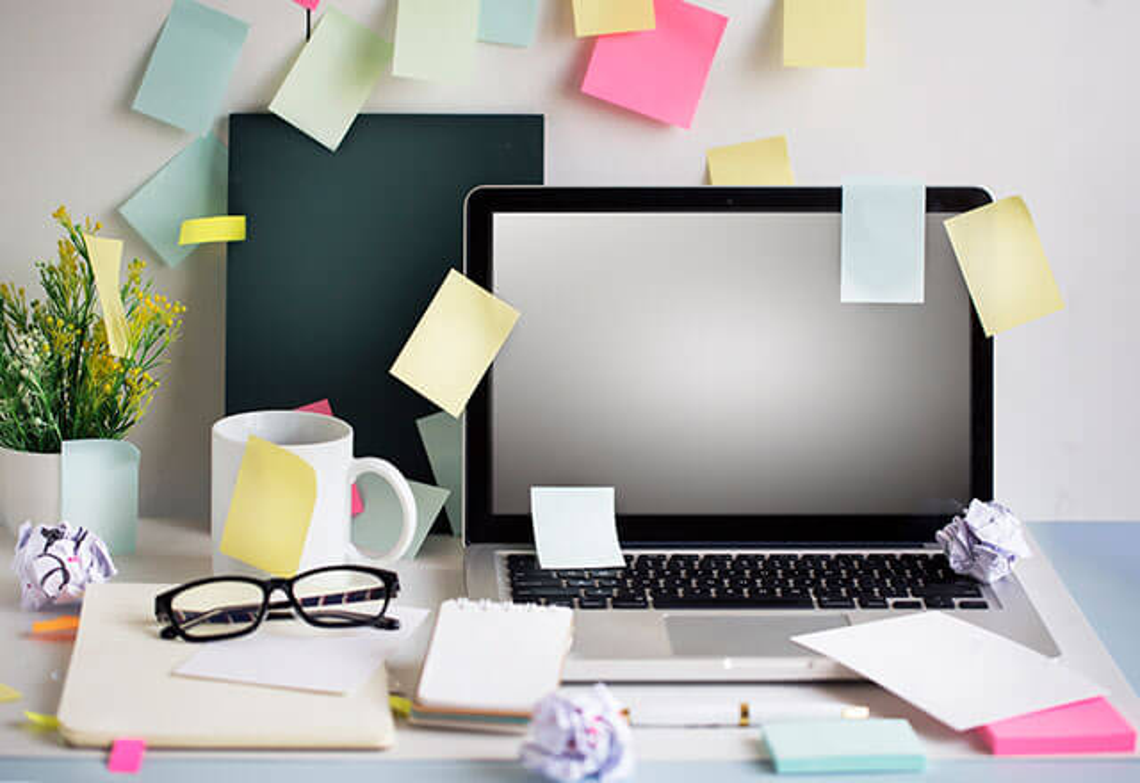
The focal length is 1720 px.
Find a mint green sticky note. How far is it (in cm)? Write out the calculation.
Position in the image: (843, 746)
Endpoints: (765, 742), (921, 748)
Size in the image = √((921 − 765)² + (748 − 742)²) = 156 px
Physical size ≈ 7.4 cm
Distance = focal length × physical size / size in the image = 1720 × 7.4 / 156 = 81.6 cm
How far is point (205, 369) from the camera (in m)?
1.161
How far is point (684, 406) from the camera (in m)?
1.056
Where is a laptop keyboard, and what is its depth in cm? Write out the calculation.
Position in the image: (752, 582)
Endpoints: (510, 582), (977, 582)
Size in the image = 977 − 510 = 467 px
Physical size ≈ 26.7 cm
Distance = focal length × physical size / size in the image = 1720 × 26.7 / 467 = 98.3 cm
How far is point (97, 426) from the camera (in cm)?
107.3
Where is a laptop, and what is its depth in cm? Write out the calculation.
Position in the image: (725, 427)
Endpoints: (469, 273), (1057, 652)
Size in the image = √((1057 − 469)² + (652 − 273)²) = 700 px
Physical size ≈ 42.7 cm
Distance = focal length × physical size / size in the image = 1720 × 42.7 / 700 = 104.9 cm
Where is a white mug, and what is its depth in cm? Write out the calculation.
Position in the image: (330, 484)
Endpoints: (212, 442), (414, 532)
Size in the image = √((414 − 212)² + (532 − 442)²) = 221 px
Physical size ≈ 12.8 cm
Distance = focal length × physical size / size in the image = 1720 × 12.8 / 221 = 99.6 cm
